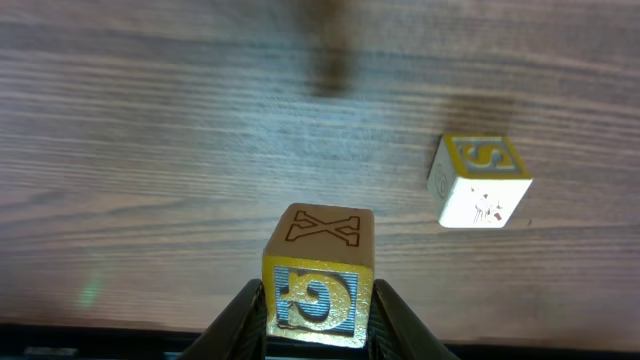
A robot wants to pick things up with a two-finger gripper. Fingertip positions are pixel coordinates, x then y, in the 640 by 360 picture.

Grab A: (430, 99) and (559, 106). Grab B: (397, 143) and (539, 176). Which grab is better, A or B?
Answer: B

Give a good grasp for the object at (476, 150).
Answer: [[406, 165], [530, 165]]

